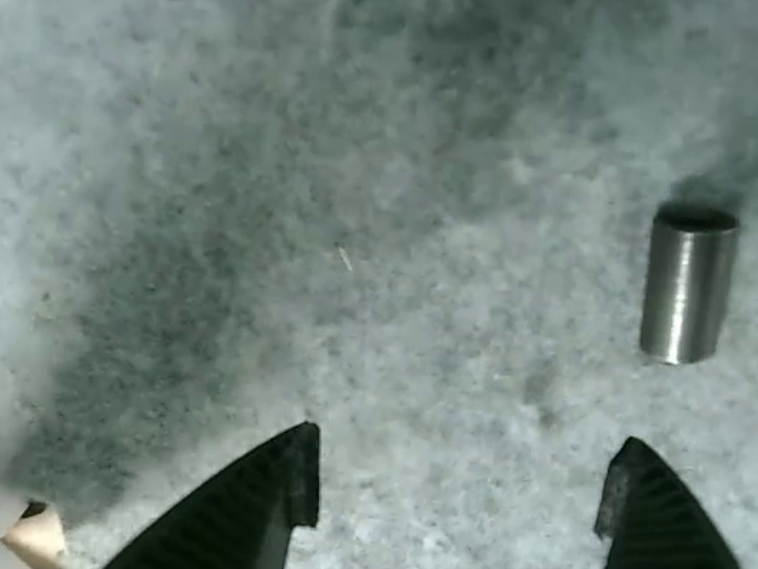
Am I right that the sleeve near 690,285 is wider than 4 cm? True or false?
false
What's the distance to the sleeve near 690,285 from the camera position?
about 15.1 cm
How long is the sleeve near 690,285 please?
about 3.9 cm
